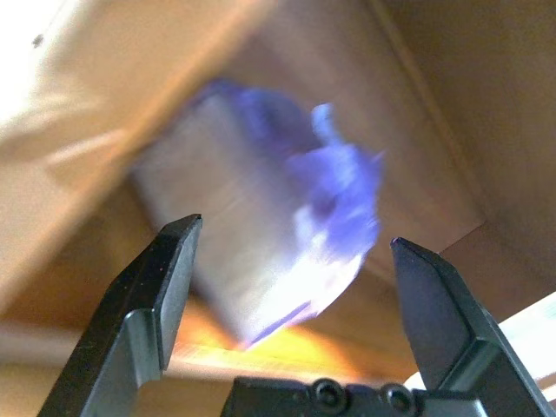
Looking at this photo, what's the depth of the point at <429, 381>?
I'd estimate 9.0 cm.
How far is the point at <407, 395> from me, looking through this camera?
It's about 6.5 cm away.
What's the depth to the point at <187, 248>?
9.5 cm from the camera.
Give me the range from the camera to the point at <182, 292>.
About 9.2 cm.
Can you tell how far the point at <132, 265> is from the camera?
Approximately 8.2 cm.
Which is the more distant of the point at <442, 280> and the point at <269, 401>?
The point at <442, 280> is more distant.
